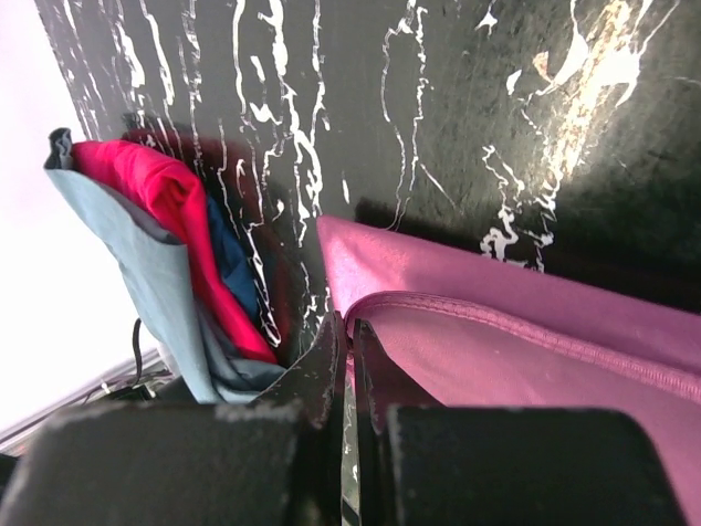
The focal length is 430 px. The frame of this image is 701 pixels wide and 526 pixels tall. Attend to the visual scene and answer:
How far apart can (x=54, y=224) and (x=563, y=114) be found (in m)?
0.691

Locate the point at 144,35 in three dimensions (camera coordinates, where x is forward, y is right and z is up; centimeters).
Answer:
(26.9, -12.8, 14.1)

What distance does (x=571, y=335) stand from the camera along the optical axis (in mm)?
112

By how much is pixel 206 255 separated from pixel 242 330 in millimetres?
63

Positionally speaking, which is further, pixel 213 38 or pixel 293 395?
pixel 213 38

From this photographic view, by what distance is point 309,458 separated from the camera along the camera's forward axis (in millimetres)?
44

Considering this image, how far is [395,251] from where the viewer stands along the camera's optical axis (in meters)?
0.149

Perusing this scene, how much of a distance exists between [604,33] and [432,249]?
7.3cm

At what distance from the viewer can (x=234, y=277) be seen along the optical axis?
0.955 ft

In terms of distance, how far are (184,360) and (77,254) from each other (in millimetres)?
458

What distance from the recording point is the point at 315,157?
0.188 metres

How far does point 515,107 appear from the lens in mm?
112

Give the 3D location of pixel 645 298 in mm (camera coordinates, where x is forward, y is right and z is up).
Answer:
(108, 75, -9)

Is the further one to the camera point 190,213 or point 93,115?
point 93,115

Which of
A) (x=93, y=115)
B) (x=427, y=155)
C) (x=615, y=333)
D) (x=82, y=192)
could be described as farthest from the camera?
(x=93, y=115)

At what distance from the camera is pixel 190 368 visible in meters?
0.310

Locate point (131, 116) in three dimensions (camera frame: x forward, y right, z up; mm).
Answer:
(357, -181, 121)

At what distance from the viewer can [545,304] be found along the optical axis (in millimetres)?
116

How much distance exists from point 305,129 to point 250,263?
13.4cm

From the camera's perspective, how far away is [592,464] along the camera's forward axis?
1.17 inches

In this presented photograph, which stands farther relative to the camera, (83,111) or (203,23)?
(83,111)

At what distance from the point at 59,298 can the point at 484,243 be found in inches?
28.94

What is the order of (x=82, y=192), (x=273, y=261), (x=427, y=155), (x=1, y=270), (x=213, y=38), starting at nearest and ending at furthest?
(x=427, y=155) < (x=213, y=38) < (x=273, y=261) < (x=82, y=192) < (x=1, y=270)
